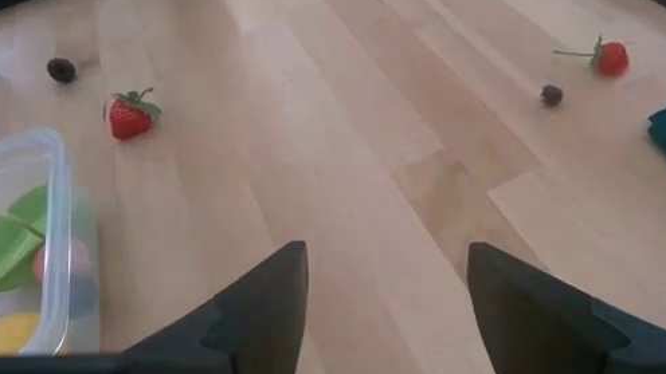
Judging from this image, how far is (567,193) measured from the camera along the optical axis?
0.273m

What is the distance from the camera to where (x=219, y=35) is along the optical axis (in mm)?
459

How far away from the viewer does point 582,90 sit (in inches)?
12.71

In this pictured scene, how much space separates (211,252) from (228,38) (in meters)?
0.251

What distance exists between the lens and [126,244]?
316 mm

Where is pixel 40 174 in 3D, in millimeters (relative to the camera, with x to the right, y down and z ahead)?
(-201, -8, 309)

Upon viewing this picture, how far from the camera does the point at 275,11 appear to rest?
1.537 feet

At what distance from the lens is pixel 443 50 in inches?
15.00

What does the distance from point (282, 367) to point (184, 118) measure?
0.344 metres

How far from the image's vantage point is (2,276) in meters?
0.287

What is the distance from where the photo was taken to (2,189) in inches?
12.44

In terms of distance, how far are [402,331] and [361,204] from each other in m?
0.092

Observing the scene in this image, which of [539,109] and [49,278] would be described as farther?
[539,109]

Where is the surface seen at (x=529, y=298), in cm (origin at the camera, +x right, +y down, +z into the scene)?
(3.5, 2.0, 7.6)

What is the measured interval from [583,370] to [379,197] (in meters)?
0.238

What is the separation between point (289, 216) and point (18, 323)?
165mm

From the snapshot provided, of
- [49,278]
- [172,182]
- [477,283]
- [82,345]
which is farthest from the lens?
[172,182]

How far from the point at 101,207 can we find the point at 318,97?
192mm

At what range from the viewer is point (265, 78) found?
0.401m

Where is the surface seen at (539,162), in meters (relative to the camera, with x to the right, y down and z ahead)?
(0.142, -0.017, 0.292)

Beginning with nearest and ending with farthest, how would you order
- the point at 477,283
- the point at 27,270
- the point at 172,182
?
1. the point at 477,283
2. the point at 27,270
3. the point at 172,182

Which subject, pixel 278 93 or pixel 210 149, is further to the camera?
pixel 278 93

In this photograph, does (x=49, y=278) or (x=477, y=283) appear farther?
(x=49, y=278)
